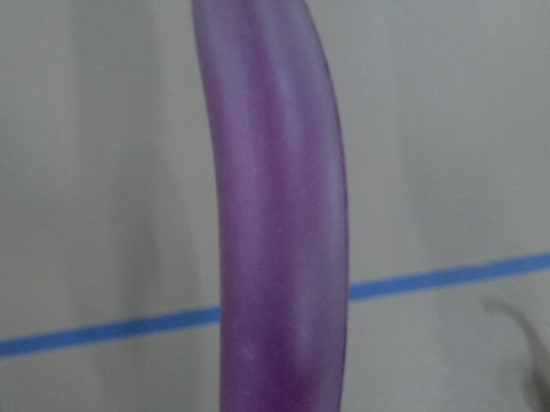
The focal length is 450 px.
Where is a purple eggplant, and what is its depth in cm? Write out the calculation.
Position in the image: (275, 127)
Endpoints: (219, 221), (346, 213)
Apparent size = √((346 - 219)² + (221 - 213)²) = 127 px
True size ≈ 3.0 cm
Depth = focal length · true size / apparent size = 450 · 3.0 / 127 = 10.6 cm
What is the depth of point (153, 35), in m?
0.265
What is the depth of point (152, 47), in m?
0.265
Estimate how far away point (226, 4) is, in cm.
10.4
